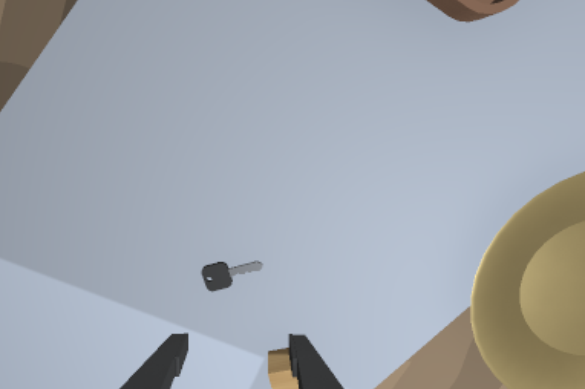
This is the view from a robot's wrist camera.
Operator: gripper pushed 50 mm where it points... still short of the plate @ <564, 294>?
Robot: yes
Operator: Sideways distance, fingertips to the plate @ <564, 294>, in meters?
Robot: 0.209 m to the right
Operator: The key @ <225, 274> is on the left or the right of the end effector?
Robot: left
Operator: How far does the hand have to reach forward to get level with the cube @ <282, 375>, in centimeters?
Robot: 7.6 cm
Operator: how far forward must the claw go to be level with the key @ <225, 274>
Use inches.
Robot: 3.5 in
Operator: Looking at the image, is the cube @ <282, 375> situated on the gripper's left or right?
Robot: right
